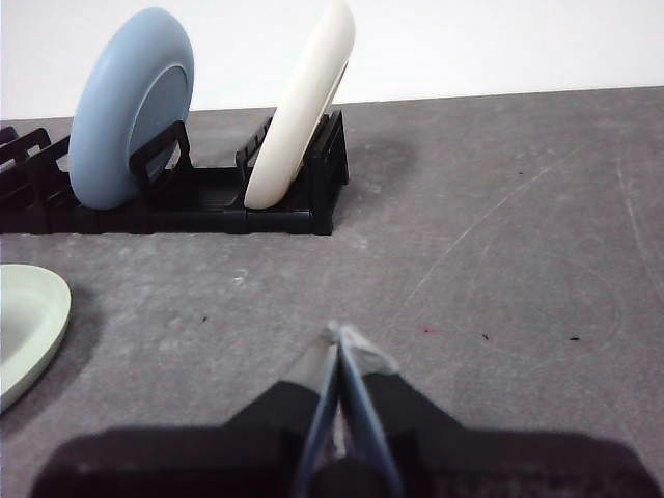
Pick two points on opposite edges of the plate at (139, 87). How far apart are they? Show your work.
True size ≈ 17.2 cm
Edge pixels: (75, 193), (181, 27)
Size in the image = √((181 - 75)² + (193 - 27)²) = 197 px
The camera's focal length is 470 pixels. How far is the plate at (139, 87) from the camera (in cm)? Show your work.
Depth = focal length × true size / size in the image = 470 × 17.2 / 197 = 41.0 cm
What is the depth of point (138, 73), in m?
0.368
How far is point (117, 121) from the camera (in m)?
0.372
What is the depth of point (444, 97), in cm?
71.8
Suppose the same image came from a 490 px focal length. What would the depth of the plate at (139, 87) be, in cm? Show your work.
Depth = focal length × true size / size in the image = 490 × 17.2 / 197 = 42.8 cm
